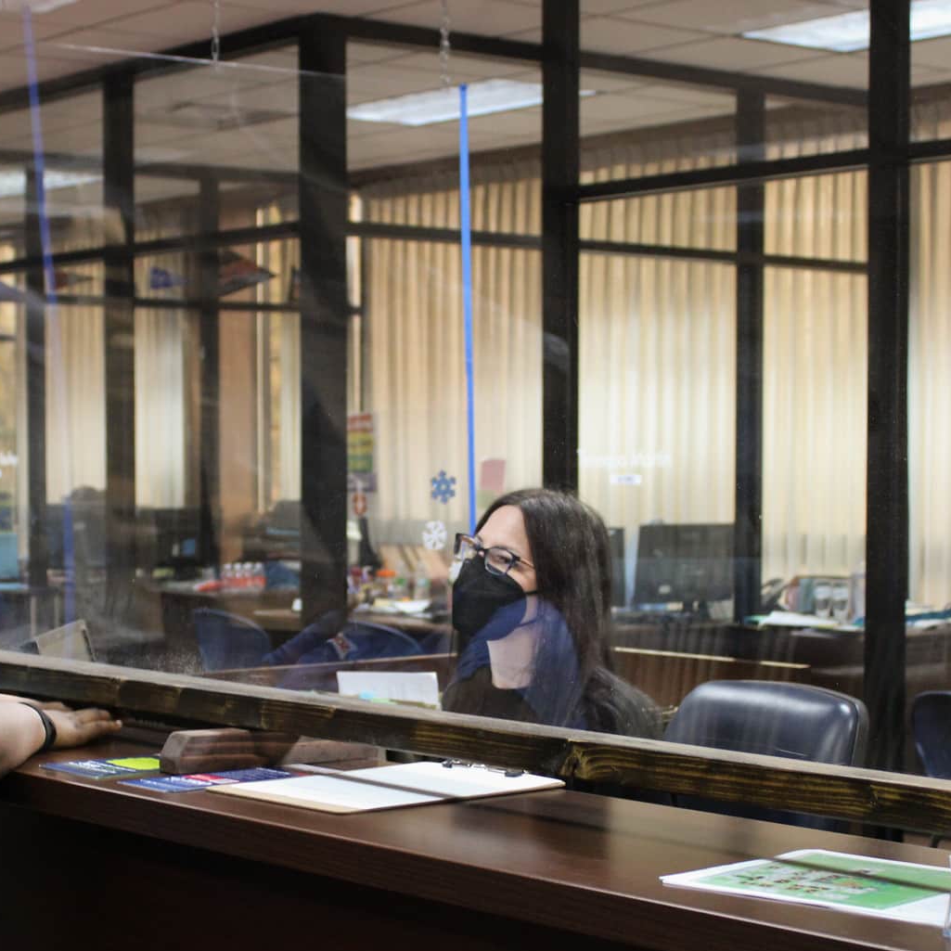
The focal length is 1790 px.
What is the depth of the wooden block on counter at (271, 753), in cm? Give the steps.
Edge pixels: (158, 757), (380, 747)
Physical span ≈ 28.5 cm
Apparent span = √((380 − 158)² + (757 − 747)²) = 222 px
Distance from the camera = focal length × physical span / apparent span = 1790 × 28.5 / 222 = 229.8 cm
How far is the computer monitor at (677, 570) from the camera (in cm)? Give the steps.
Edge pixels: (635, 566), (734, 566)
Physical span ≈ 20.0 cm
Apparent span = 734 − 635 = 99 px
Distance from the camera = focal length × physical span / apparent span = 1790 × 20.0 / 99 = 361.6 cm
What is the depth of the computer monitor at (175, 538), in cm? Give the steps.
Edge pixels: (175, 507), (176, 570)
Physical span ≈ 19.5 cm
Apparent span = √((176 − 175)² + (570 − 507)²) = 63 px
Distance from the camera = focal length × physical span / apparent span = 1790 × 19.5 / 63 = 554.0 cm
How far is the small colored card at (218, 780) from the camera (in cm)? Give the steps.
Edge pixels: (135, 786), (291, 774)
Physical span ≈ 18.8 cm
Apparent span = √((291 − 135)² + (786 − 774)²) = 156 px
Distance from the camera = focal length × physical span / apparent span = 1790 × 18.8 / 156 = 215.7 cm
